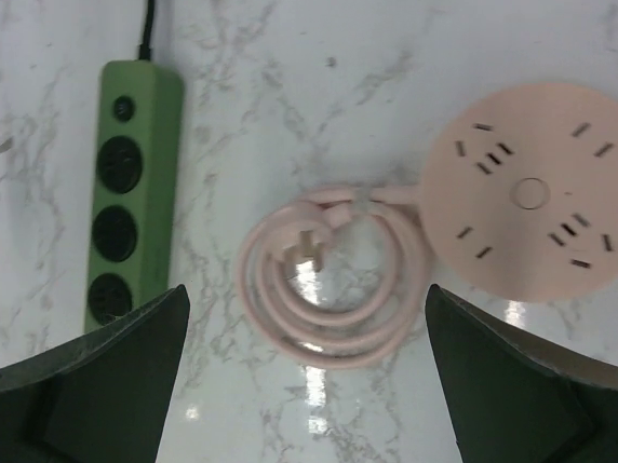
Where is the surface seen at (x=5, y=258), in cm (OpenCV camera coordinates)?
(-25.6, 2.3, 35.4)

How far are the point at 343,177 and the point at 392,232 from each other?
0.144 ft

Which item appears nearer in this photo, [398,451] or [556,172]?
[556,172]

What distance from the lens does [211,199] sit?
282 mm

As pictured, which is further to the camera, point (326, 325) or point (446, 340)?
point (326, 325)

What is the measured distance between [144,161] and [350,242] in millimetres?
138

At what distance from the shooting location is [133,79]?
0.264 m

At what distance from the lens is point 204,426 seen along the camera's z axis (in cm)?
28.9

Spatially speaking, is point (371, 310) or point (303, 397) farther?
point (303, 397)

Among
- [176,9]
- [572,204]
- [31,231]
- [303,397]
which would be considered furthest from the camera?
[31,231]

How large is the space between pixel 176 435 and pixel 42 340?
14.2 centimetres

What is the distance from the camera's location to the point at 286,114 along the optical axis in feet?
0.858

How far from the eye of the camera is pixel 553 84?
18.6cm

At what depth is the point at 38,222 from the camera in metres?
0.339

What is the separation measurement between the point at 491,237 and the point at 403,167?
0.065m

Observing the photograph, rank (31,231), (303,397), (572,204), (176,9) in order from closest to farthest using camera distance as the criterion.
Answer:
1. (572,204)
2. (303,397)
3. (176,9)
4. (31,231)

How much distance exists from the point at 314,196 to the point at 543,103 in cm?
12.2

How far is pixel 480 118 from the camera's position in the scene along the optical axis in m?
0.197

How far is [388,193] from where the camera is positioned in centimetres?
22.8

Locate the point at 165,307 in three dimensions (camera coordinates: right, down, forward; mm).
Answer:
(-43, 23, 128)

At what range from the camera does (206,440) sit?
289 mm

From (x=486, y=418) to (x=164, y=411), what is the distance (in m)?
0.091

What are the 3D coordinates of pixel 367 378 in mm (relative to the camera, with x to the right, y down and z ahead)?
(35, 87, 248)
